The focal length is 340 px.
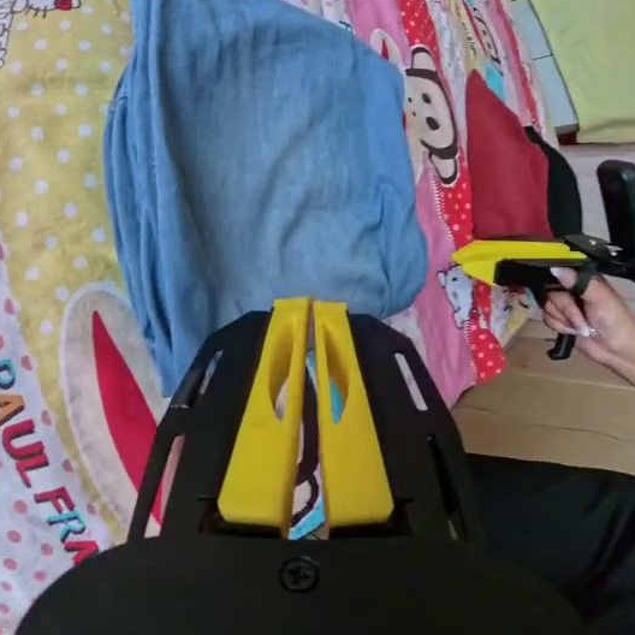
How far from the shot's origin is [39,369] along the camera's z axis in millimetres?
131

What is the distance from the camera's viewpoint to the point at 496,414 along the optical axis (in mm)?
1317

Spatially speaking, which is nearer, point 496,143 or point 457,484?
point 457,484

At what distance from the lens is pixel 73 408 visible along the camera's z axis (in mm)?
142

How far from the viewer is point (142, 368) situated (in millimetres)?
166

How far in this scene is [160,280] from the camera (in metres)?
0.153

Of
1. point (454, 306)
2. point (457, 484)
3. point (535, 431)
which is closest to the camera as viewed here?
point (457, 484)

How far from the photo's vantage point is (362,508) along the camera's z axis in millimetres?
63

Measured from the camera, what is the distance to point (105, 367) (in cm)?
15.4

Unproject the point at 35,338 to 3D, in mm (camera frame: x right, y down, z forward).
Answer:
(-136, 11, 130)

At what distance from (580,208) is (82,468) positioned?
0.890m

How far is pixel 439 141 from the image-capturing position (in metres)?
0.369

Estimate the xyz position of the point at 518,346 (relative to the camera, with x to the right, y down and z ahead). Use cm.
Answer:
(132.3, 19.8, 199.8)

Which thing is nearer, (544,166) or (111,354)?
(111,354)

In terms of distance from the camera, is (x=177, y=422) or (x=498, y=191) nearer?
(x=177, y=422)

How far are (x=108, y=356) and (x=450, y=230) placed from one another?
0.364m

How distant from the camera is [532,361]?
1718 millimetres

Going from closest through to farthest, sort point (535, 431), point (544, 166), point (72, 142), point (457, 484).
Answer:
point (457, 484) < point (72, 142) < point (544, 166) < point (535, 431)

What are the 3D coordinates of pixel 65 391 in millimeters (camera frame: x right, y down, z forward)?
(-125, 37, 139)

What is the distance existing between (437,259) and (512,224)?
0.522 ft

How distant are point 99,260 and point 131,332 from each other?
0.136 ft

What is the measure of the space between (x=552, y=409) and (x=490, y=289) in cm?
117.0

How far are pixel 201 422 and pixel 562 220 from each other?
688 mm
